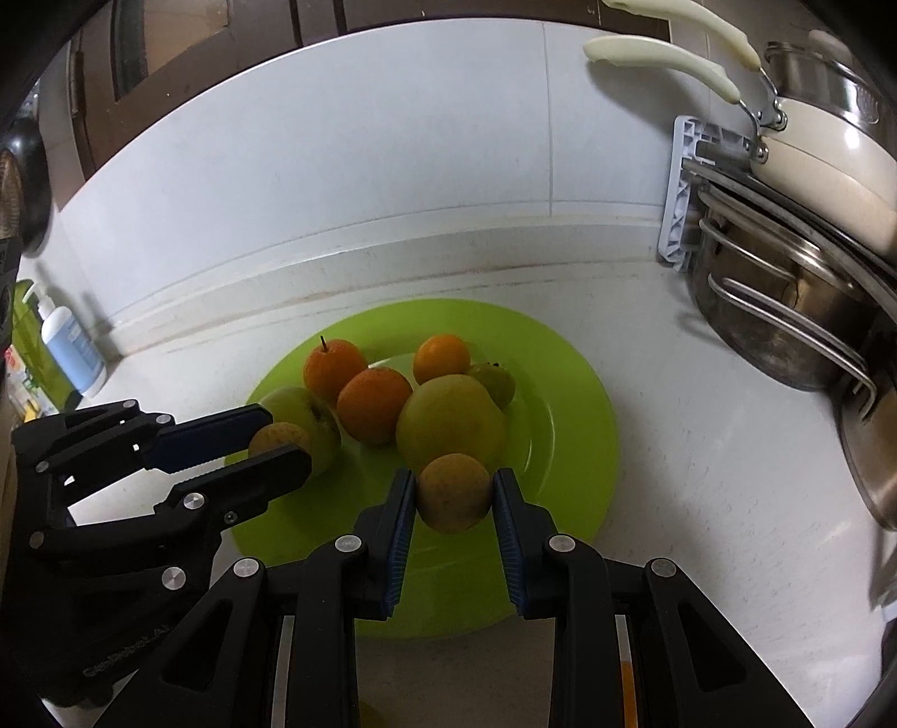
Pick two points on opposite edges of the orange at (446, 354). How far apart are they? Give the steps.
Real size ≈ 3.2 cm
Opposite edges: (413, 363), (468, 349)
Apparent size = √((468 − 413)² + (363 − 349)²) = 57 px
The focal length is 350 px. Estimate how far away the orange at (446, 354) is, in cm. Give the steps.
Distance from the camera = focal length × real size ÷ apparent size = 350 × 3.2 ÷ 57 = 19.6 cm
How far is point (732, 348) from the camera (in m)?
0.21
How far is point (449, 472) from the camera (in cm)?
11.1
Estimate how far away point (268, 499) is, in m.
0.10
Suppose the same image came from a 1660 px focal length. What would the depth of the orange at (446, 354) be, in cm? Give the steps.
Distance from the camera = focal length × real size ÷ apparent size = 1660 × 3.2 ÷ 57 = 93.2 cm
